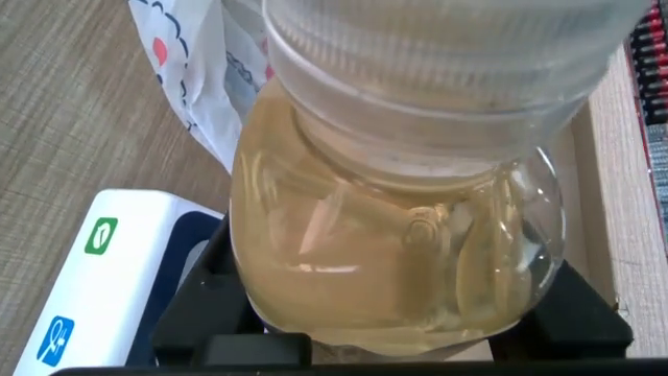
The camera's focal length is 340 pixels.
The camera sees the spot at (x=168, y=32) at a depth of 174mm.
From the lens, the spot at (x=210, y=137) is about 198mm away.
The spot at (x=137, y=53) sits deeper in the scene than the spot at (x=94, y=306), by 59mm.
